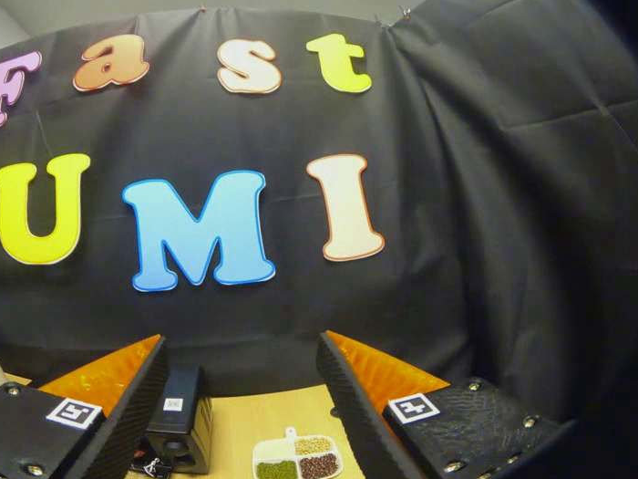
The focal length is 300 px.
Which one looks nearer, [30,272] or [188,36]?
[30,272]

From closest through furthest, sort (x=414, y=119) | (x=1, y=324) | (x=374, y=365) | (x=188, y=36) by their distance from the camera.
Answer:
(x=374, y=365)
(x=1, y=324)
(x=188, y=36)
(x=414, y=119)

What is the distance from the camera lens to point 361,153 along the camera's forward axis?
0.769 metres

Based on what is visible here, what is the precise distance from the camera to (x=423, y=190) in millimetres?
828

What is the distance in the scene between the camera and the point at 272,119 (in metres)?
0.685

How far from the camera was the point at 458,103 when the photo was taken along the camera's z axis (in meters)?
0.737

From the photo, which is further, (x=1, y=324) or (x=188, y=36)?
(x=188, y=36)

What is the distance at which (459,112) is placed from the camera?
0.752m

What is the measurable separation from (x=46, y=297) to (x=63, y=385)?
2.310 ft

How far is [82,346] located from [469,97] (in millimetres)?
1306

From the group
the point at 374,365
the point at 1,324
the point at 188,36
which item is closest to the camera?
the point at 374,365

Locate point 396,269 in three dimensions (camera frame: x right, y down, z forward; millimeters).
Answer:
(220, 95, 792)

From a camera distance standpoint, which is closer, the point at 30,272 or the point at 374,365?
the point at 374,365

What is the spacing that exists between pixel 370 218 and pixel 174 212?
495 mm

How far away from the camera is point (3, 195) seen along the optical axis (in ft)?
1.336

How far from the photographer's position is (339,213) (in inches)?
28.94

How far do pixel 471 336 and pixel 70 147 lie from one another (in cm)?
127.6

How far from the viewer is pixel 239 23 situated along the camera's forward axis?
659mm

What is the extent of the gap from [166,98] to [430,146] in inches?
30.53

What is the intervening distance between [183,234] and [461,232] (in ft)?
2.490

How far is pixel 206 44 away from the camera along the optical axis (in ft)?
2.035

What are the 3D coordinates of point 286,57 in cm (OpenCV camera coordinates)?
(-5.7, -60.4, 70.6)

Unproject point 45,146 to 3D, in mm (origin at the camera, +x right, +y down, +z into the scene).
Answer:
(-673, -263, 456)
